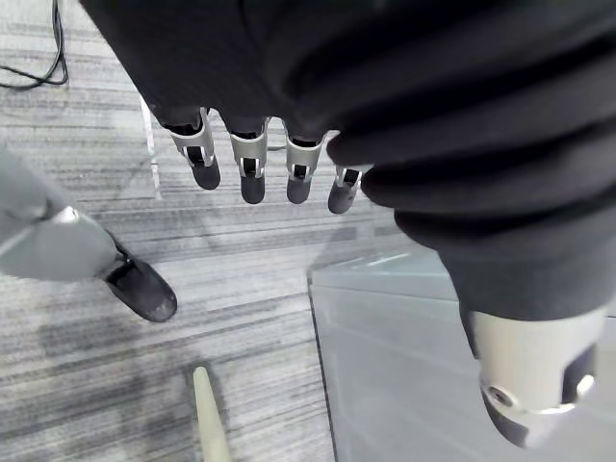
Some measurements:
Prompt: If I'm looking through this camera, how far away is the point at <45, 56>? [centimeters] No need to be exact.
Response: 47 centimeters from the camera.

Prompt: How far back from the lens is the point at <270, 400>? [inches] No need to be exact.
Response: It's 23 inches away.

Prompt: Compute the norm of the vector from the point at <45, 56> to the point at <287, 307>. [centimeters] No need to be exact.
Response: Best guess: 60 centimeters.

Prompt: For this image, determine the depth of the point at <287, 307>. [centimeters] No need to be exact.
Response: Roughly 61 centimeters.

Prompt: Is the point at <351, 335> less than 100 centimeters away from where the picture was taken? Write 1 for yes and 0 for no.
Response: 1

